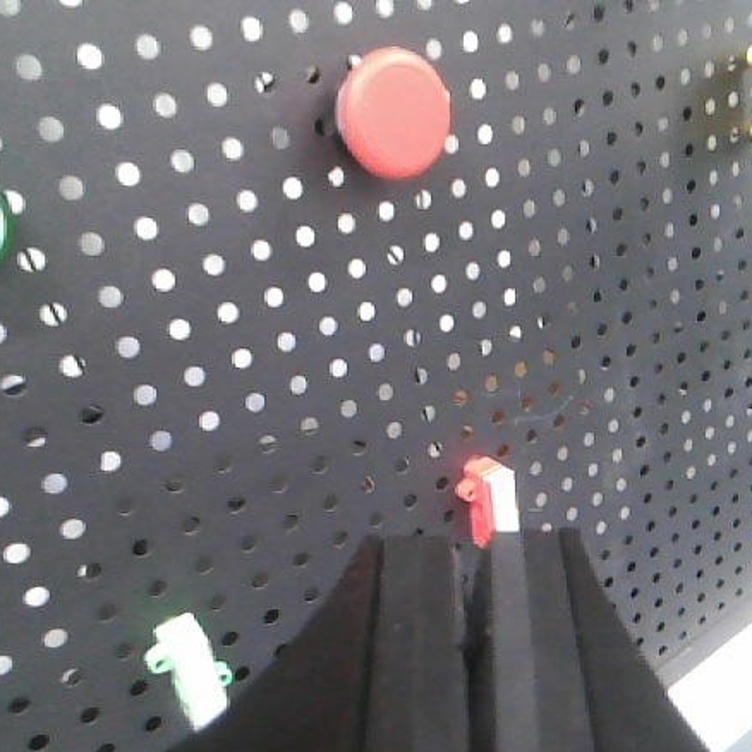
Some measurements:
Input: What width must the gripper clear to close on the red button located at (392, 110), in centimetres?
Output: 3.7 centimetres or so.
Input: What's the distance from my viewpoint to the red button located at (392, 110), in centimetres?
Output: Roughly 25.8 centimetres.
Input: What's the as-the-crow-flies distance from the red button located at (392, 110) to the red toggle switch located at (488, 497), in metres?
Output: Approximately 0.149 metres.
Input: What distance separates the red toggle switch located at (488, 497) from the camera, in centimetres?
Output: Around 32.9 centimetres.
